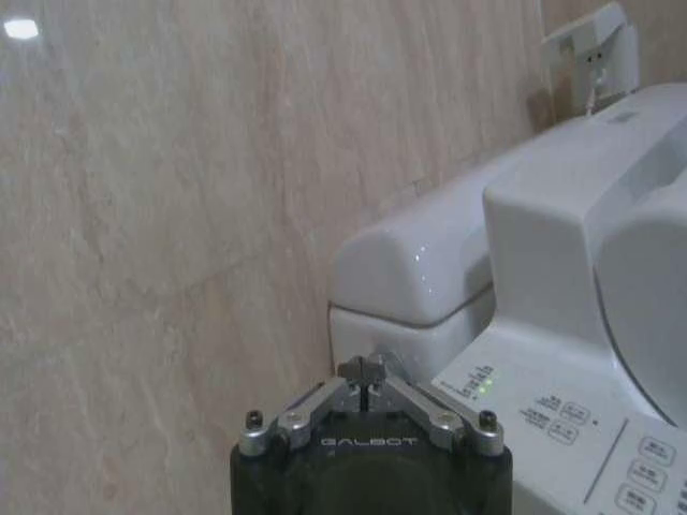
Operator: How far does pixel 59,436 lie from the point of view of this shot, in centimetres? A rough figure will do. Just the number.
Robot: 26
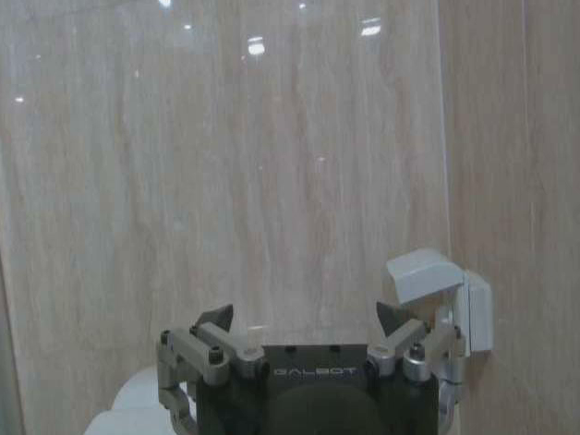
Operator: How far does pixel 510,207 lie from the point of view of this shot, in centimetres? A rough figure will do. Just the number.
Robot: 43
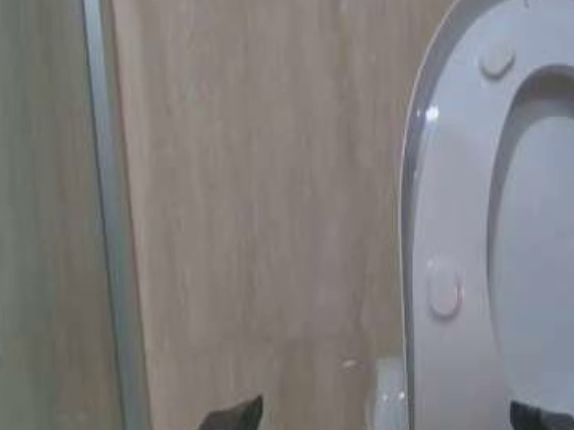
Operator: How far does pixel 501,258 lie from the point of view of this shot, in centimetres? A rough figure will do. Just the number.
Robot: 54
